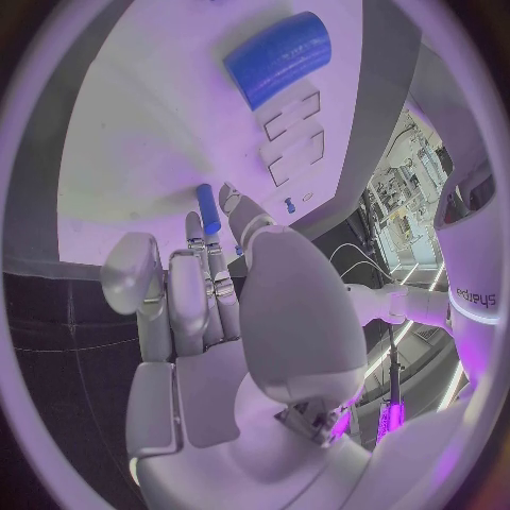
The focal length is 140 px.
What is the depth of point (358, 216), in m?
0.67
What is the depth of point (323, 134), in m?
0.12
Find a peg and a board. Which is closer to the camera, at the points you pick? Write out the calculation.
Peg: at (207, 208), depth ≈ 12.8 cm
Board: at (138, 139), depth ≈ 7.5 cm
Comparison: 7.5 < 12.8
Answer: board
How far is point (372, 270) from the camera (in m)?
0.61
